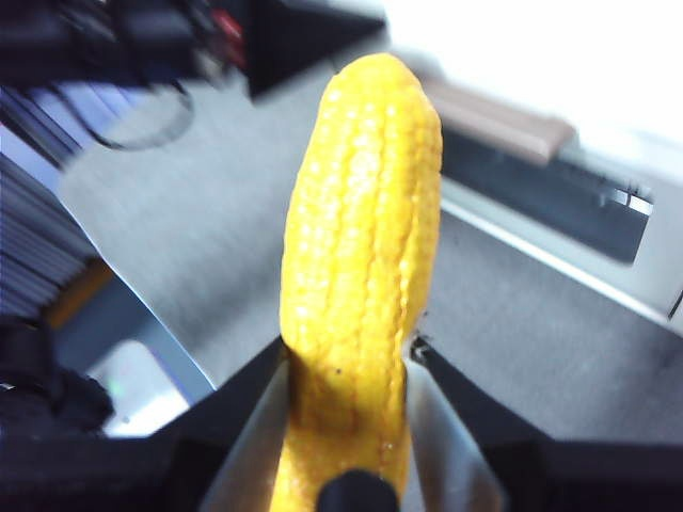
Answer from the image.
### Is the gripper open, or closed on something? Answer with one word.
Closed

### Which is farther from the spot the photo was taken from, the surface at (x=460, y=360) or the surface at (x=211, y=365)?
the surface at (x=211, y=365)

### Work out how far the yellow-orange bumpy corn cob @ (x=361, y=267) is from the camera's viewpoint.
~4.3 inches

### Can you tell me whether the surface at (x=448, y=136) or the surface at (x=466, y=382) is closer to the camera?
the surface at (x=466, y=382)

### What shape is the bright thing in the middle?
Long with a rounded end

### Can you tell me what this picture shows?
A yellow corn cob is held upright between the gripper's fingers, with a grey surface and some blurry dark objects behind it.

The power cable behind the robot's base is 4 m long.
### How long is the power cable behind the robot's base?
The power cable is 4 m long.

